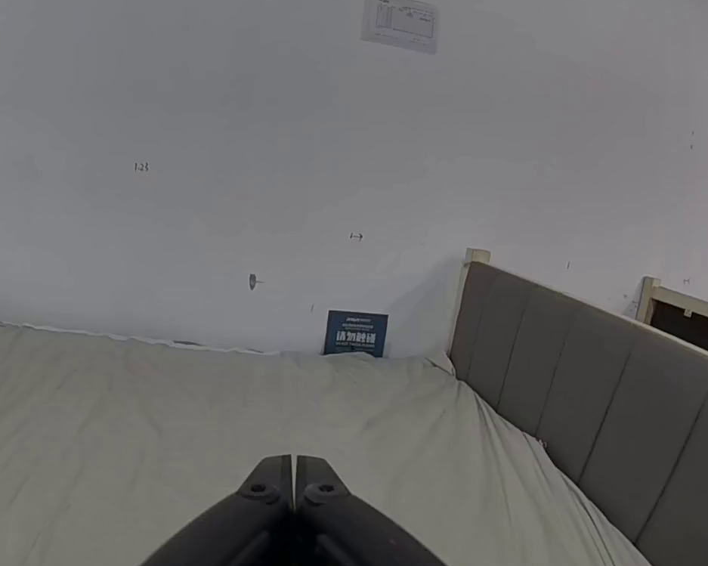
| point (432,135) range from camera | 46.1 inches |
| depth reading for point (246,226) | 44.1 inches |
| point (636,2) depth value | 47.5 inches |
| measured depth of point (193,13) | 37.9 inches |
